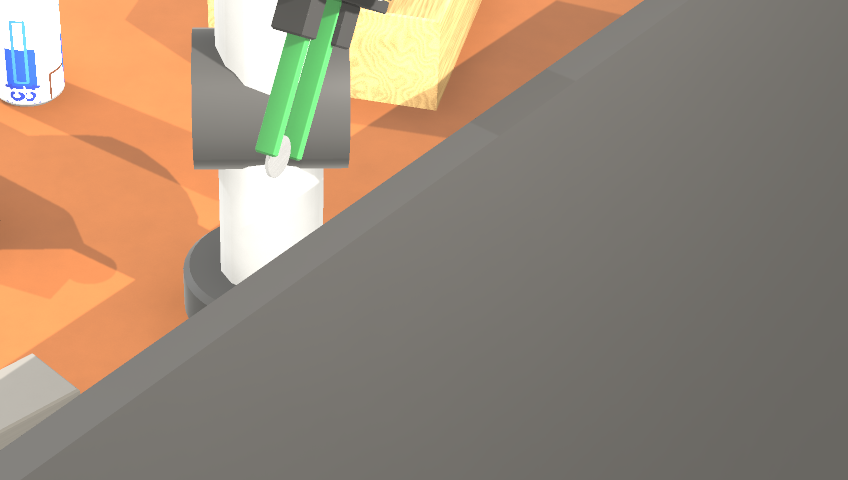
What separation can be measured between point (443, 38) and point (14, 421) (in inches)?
19.63

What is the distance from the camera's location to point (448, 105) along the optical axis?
61.28 inches

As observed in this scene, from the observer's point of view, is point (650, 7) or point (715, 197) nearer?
point (650, 7)

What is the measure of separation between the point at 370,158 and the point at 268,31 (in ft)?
1.053

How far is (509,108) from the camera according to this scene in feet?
3.632

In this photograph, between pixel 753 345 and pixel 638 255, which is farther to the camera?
pixel 753 345

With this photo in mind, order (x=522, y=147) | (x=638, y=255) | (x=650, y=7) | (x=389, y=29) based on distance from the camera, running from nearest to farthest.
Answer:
(x=522, y=147)
(x=650, y=7)
(x=638, y=255)
(x=389, y=29)

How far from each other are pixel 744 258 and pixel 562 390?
0.240m

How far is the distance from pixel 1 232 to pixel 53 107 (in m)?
0.162

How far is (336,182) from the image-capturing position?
1.467m

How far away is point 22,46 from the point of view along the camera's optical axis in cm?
149.7

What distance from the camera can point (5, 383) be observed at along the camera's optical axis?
1.209 m

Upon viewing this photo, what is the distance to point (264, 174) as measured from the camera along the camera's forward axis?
4.092 ft

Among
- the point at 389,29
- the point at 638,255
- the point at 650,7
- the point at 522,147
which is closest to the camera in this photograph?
the point at 522,147

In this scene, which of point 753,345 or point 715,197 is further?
point 753,345

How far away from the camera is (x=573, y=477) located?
4.450ft

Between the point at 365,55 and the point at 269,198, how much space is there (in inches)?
11.99

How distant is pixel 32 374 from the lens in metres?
1.216

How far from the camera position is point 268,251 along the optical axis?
1.281 metres

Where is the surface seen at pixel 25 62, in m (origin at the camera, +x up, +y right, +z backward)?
(0.131, -0.293, -1.505)

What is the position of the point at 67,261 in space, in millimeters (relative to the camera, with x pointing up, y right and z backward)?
(-14, -240, -1378)

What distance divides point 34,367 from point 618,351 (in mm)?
377

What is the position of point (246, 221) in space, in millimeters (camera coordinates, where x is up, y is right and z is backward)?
(12, -110, -1271)
